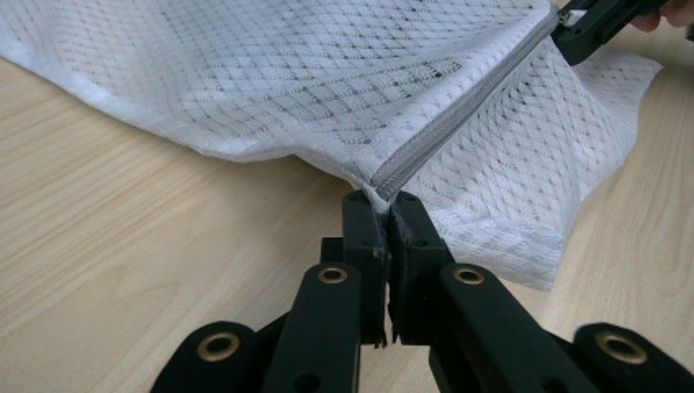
the spot at 270,234 depth value (cm) = 15.8
depth to the grey zipper at 457,115 (cm) = 14.2
farther of the spot at 503,53 and the spot at 657,43 = spot at 657,43
